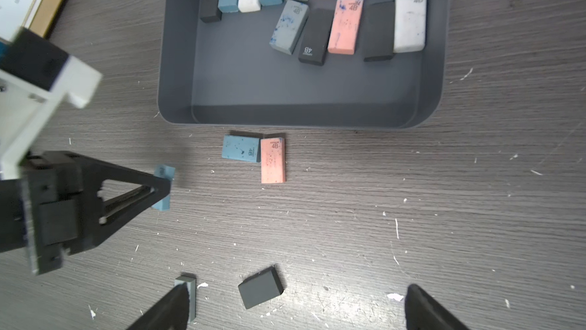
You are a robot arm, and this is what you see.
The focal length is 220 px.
### With the gripper fixed, is moving the dark grey eraser seen at (260, 288) to the right what it would take to align them? (yes/no)
yes

### Answer right or left: where is the dark grey eraser seen at (260, 288) relative to the pink eraser seen at (348, 13) in the photo?
left

### Assuming the pink eraser seen at (348, 13) stays put, should the dark grey eraser seen at (260, 288) be carried down or up in the picture to reach it?
up

